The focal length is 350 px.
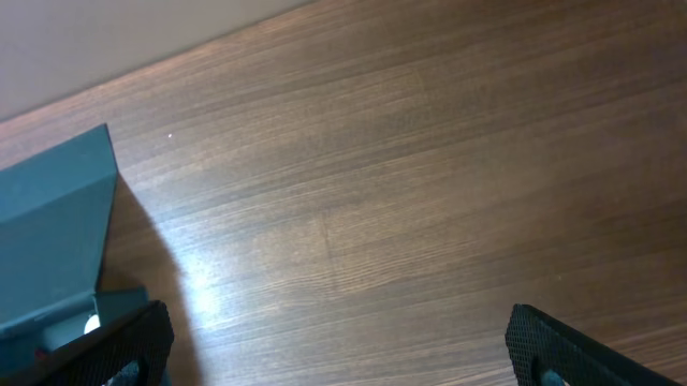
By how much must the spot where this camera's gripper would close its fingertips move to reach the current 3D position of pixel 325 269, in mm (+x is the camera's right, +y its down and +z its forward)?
(-17, 59, 324)

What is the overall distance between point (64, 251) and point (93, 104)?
0.221 meters

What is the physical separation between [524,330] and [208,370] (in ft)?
1.422

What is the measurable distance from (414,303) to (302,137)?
0.245m

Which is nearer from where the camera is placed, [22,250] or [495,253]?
[495,253]

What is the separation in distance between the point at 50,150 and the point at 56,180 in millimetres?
48

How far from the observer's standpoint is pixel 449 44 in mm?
441

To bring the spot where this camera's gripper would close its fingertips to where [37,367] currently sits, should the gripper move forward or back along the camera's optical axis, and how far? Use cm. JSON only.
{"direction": "back", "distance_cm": 3.5}

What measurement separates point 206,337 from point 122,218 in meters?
0.199

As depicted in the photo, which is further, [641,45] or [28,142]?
[28,142]

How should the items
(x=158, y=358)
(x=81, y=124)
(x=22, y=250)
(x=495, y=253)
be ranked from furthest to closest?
(x=81, y=124), (x=22, y=250), (x=495, y=253), (x=158, y=358)

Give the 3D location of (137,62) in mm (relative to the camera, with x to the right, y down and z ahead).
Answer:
(-290, -186, 495)

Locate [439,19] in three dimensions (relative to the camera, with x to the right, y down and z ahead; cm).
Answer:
(12.8, -22.3, 44.8)

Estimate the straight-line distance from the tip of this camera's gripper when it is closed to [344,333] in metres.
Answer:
0.336

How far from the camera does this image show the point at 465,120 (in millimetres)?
422

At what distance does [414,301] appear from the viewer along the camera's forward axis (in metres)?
0.399

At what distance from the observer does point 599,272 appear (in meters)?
0.375

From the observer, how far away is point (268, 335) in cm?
41.7

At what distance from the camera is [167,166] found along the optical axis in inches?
18.58

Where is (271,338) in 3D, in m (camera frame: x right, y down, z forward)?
(-0.083, 0.176, 0.416)

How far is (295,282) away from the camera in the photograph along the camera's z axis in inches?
16.62

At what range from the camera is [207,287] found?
0.437 metres

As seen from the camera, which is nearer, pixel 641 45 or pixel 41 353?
pixel 641 45

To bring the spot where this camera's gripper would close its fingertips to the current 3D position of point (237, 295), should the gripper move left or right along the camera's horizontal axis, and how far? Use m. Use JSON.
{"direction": "left", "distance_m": 0.127}

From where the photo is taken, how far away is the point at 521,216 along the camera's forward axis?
39.6 cm

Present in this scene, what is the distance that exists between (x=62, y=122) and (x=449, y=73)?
554 millimetres

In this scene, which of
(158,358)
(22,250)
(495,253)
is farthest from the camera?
(22,250)
